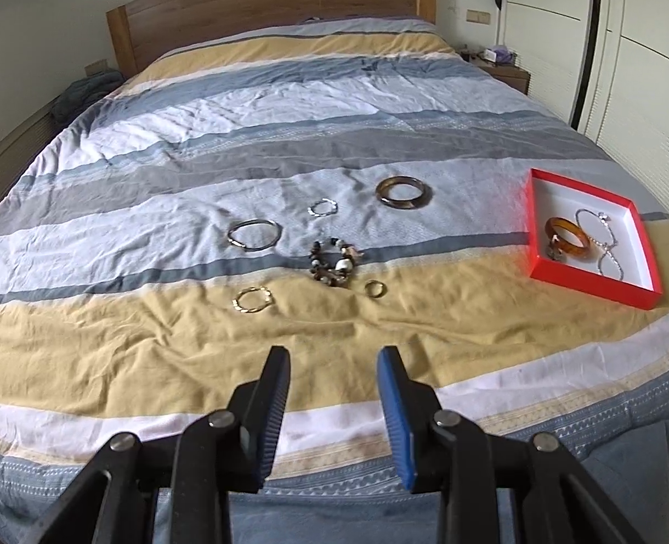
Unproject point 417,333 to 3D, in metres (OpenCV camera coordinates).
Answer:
(0.081, 0.060, 0.319)

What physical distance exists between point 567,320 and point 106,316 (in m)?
0.544

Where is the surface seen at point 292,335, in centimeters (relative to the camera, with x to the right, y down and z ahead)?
(-4.2, 6.2, 32.4)

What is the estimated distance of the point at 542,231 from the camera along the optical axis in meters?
0.407

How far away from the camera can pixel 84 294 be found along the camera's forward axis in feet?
1.211

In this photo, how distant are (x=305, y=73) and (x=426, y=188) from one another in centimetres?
76.9

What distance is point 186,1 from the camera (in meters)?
1.234

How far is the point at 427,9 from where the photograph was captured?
1424 millimetres

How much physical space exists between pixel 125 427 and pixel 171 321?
130 millimetres

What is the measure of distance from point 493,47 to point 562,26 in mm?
552

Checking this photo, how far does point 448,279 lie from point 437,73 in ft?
3.165

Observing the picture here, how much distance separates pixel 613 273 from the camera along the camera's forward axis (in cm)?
35.0

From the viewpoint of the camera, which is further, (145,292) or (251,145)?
(251,145)

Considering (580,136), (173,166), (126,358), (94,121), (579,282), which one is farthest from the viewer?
(94,121)

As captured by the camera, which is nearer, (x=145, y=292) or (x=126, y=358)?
(x=126, y=358)

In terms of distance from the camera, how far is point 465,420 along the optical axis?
0.076 meters

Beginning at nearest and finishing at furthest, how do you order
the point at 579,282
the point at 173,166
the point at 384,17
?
the point at 579,282 < the point at 173,166 < the point at 384,17

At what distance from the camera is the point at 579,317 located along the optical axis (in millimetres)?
312

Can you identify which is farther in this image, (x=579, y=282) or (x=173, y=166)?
(x=173, y=166)

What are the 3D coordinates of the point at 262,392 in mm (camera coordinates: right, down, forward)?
(-21, 34, 91)

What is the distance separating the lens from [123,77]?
4.746 ft

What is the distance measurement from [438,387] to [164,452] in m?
0.270

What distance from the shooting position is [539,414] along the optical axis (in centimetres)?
23.7
